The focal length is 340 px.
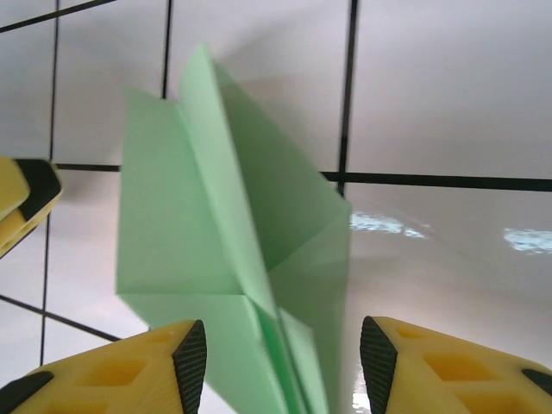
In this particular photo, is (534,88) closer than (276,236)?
Yes

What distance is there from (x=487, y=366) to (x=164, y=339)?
67 mm

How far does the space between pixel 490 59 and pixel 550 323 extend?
0.292 ft

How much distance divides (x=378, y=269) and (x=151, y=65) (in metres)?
0.16

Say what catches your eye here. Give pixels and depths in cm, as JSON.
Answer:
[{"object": "plane", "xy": [233, 250], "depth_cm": 15.7}]

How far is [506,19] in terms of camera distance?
0.11 metres

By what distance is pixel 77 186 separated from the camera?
21.4 cm

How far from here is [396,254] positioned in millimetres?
129

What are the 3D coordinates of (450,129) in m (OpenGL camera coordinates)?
(0.062, 0.029, -0.121)

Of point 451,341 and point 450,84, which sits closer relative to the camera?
point 451,341

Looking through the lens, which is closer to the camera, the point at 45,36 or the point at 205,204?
the point at 205,204

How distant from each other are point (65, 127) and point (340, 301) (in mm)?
204

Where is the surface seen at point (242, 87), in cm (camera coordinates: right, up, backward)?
(-1.5, 5.8, -15.9)

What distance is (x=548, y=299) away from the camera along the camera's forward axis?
108 millimetres

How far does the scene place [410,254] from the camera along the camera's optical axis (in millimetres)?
127

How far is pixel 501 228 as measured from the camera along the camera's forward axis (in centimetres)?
11.4

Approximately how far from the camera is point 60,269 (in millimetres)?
223

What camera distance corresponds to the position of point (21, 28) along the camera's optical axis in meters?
0.24
